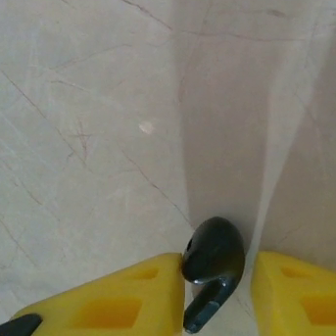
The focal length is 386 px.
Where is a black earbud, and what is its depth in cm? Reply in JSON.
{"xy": [214, 256], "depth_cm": 8.5}
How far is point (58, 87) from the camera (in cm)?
10.6
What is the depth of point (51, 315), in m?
0.063
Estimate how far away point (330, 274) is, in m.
0.077
